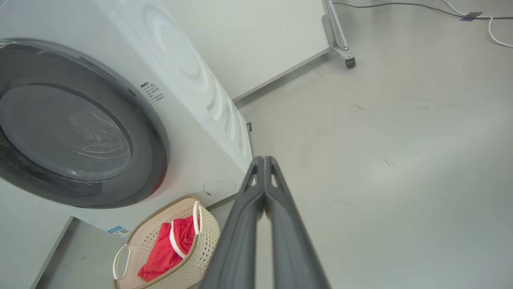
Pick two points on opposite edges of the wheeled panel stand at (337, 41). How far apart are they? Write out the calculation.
Real size ~ 25.7 cm
Edges: (326, 14), (348, 68)
Apparent size = sqrt((348 - 326)**2 + (68 - 14)**2) = 58 px
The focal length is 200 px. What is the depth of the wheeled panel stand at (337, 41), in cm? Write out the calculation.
Distance from the camera = focal length * real size / apparent size = 200 * 25.7 / 58 = 88.6 cm
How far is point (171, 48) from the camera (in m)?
0.52
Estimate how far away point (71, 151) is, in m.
0.53
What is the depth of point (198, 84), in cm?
60.6
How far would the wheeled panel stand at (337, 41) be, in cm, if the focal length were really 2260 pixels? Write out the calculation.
Distance from the camera = focal length * real size / apparent size = 2260 * 25.7 / 58 = 1001.4 cm
